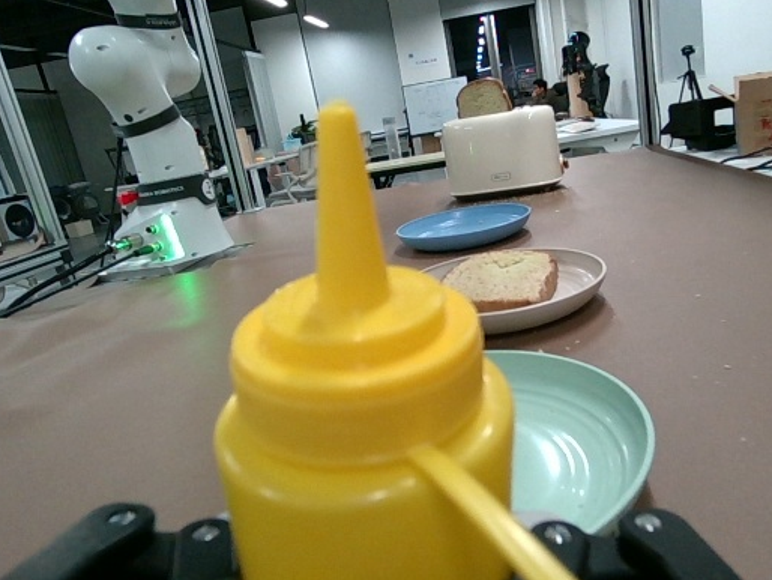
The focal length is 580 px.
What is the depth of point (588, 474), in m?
0.271
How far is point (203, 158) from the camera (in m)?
1.053
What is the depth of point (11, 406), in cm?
49.1
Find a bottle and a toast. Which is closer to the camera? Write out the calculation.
Bottle: pixel (361, 368), depth ≈ 8.2 cm
Toast: pixel (505, 278), depth ≈ 54.2 cm
Comparison: 8.2 < 54.2
Closer to the camera: bottle
